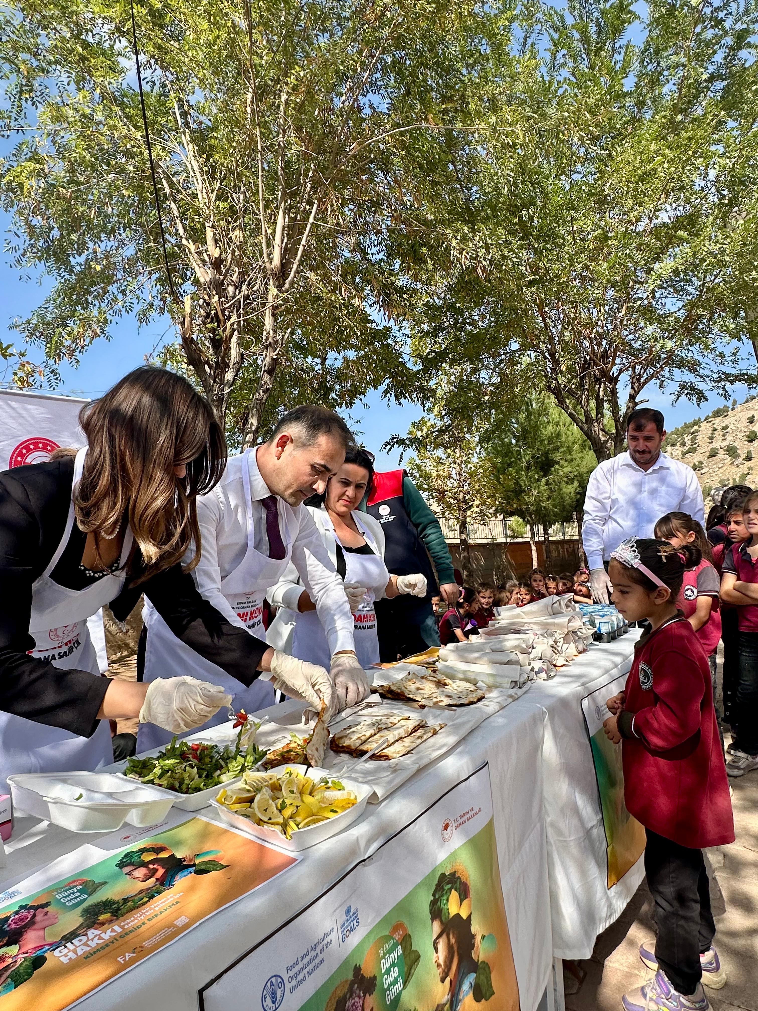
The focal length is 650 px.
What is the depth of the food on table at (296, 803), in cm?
123.1
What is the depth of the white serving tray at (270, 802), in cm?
114.2
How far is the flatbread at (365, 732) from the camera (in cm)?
162.0
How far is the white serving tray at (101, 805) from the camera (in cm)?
119.2
